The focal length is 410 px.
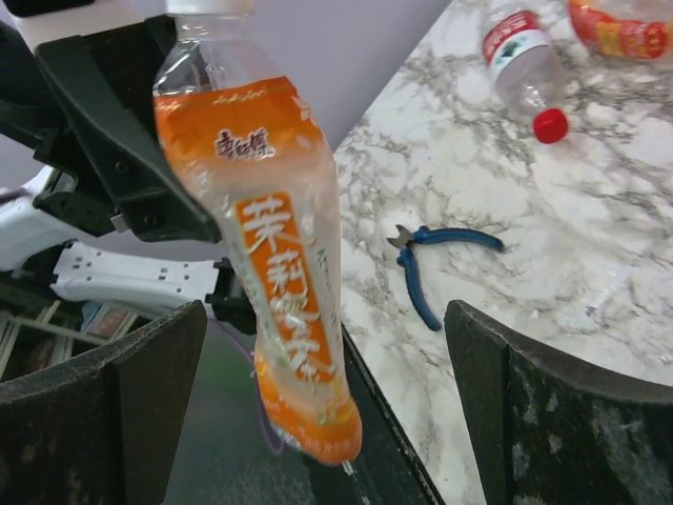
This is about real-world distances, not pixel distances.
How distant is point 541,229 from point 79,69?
0.392 m

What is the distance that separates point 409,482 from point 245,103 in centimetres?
38.2

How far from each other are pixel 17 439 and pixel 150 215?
165 millimetres

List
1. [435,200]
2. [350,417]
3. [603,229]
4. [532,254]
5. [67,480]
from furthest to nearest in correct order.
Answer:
[435,200], [532,254], [603,229], [350,417], [67,480]

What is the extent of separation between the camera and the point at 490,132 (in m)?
0.504

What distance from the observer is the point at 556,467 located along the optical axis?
0.239ft

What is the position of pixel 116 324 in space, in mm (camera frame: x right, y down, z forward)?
(-1296, 400, 2370)

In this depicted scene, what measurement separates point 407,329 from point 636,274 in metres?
0.227

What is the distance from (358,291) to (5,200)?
1.294 ft

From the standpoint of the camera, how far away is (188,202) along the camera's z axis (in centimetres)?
17.3

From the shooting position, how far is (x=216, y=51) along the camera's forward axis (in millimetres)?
153

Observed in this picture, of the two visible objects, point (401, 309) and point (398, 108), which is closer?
point (401, 309)

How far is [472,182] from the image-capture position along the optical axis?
492 millimetres

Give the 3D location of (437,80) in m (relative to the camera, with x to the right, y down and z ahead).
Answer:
(0.148, -0.264, 0.619)

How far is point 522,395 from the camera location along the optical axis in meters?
0.086

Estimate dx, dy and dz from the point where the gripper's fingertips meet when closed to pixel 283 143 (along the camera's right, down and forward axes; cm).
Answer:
(-1.5, -6.1, 0.4)

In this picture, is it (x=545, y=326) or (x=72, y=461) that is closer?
(x=72, y=461)

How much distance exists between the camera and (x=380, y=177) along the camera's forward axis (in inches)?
24.59

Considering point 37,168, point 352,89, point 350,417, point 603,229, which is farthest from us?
point 352,89

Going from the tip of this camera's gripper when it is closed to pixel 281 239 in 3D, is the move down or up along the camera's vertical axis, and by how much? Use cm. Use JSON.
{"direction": "up", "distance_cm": 2.6}

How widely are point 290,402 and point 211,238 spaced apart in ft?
0.260

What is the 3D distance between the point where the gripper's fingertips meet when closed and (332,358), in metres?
0.035

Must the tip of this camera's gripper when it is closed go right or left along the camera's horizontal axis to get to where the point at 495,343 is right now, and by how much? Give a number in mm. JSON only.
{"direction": "right", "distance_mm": 44}

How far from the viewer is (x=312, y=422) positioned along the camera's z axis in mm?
182

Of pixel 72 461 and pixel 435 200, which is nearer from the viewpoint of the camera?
pixel 72 461

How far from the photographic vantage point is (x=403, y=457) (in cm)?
41.2

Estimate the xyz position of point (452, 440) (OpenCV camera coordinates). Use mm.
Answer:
(106, 173, 383)
